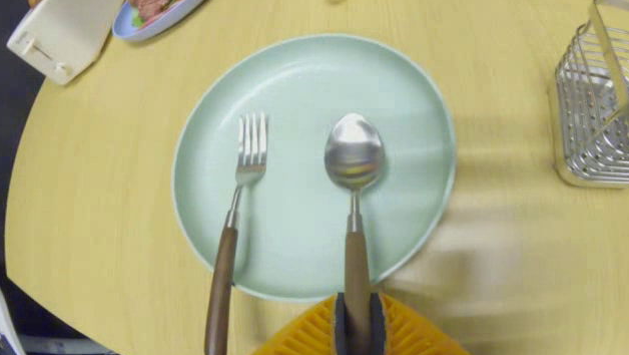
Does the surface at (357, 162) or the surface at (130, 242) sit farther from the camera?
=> surface at (130, 242)
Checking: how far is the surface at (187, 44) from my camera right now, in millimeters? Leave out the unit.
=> 327
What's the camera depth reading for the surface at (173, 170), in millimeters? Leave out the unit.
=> 227
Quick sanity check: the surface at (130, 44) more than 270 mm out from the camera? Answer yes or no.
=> yes
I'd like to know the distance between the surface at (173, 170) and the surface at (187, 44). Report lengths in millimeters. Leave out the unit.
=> 200
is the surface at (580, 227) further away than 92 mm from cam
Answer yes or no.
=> yes
